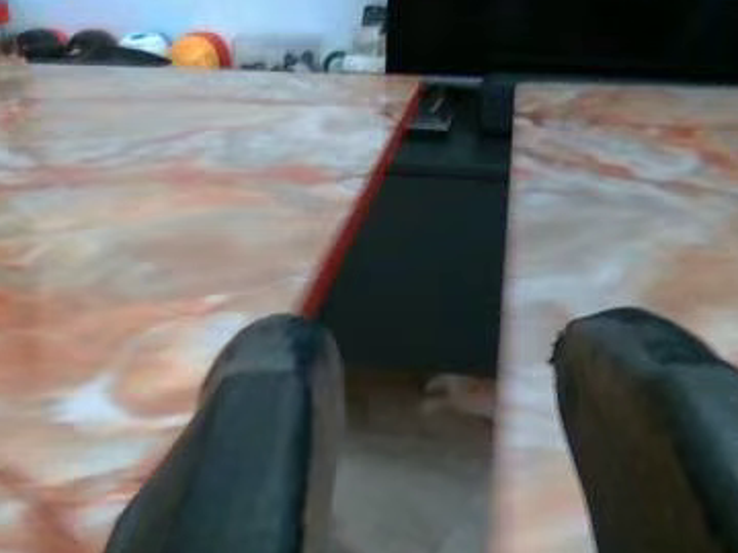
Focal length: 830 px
please estimate depth for point column 269, row 119
I need it in cm. Use a full sentence.
The camera is separated from point column 269, row 119 by 78.9 centimeters.
Need to know the nearer one: point column 66, row 347 or point column 140, row 226. Use a full sentence.
Out of point column 66, row 347 and point column 140, row 226, closest to the camera is point column 66, row 347.
Estimate the distance between the camera and point column 636, row 285. I need it in cm. Use a full sentence.
The camera sees point column 636, row 285 at a depth of 46.0 centimeters.
How far is point column 659, row 236 from me, looking through this camera? I need it in cm. Use a full sentence.
From the viewpoint of this photo, point column 659, row 236 is 52.4 centimeters away.
What distance separates point column 607, row 343 from the camera? I need it in cm. Use a full sentence.
The camera sees point column 607, row 343 at a depth of 9.0 centimeters.
In this photo, does point column 148, row 371 lie less than 20 centimeters from the point the shot was taken from? Write 1 for yes and 0 for no.
0
